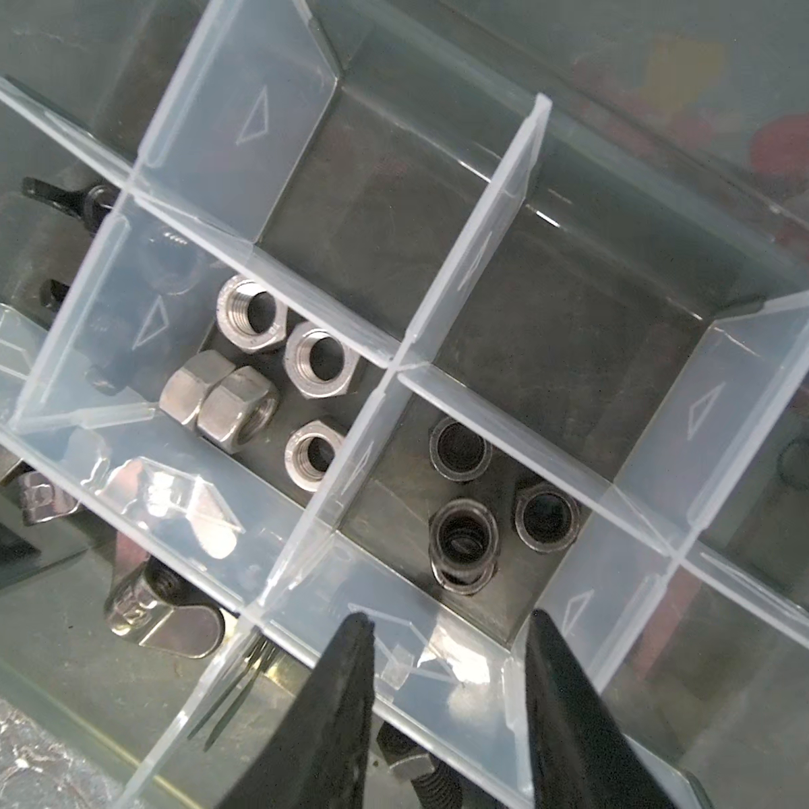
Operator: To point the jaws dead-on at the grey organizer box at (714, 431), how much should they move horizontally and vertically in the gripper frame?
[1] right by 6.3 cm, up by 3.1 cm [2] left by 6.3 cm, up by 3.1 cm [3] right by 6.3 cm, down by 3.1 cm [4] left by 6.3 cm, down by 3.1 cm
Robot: [1]
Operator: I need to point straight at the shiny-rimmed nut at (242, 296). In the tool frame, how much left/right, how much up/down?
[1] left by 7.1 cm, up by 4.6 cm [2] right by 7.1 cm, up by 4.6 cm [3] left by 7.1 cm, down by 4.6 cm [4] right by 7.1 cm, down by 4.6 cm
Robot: [1]
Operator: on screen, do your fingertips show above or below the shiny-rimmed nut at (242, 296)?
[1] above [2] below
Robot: [2]
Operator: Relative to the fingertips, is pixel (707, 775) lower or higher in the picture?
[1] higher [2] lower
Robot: [2]
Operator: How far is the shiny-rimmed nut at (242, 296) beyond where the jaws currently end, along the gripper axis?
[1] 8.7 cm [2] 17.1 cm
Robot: [1]
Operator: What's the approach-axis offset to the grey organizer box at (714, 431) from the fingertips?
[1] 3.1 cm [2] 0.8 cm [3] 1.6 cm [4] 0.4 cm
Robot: [1]
